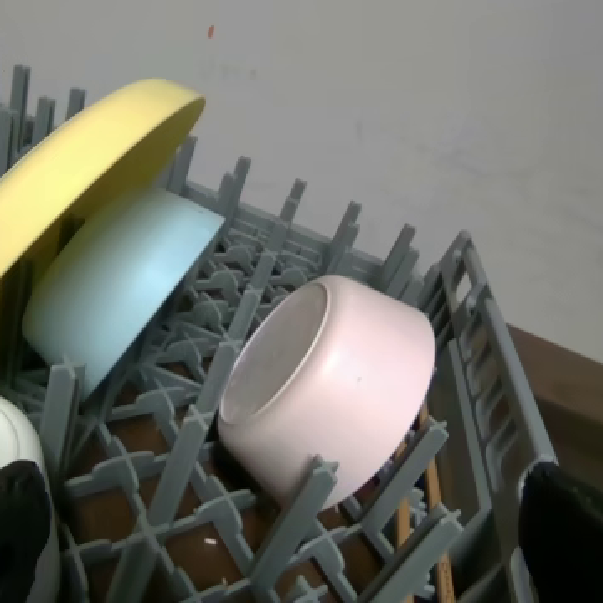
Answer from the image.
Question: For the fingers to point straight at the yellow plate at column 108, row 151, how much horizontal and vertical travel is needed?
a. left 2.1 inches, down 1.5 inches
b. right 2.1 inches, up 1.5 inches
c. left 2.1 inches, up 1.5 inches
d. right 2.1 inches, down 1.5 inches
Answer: c

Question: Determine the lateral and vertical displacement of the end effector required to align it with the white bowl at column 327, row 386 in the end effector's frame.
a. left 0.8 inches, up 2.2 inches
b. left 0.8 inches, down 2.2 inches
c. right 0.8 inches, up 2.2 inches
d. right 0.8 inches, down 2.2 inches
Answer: d

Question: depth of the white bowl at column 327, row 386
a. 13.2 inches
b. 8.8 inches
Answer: b

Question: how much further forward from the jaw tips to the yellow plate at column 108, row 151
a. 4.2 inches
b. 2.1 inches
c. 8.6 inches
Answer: a

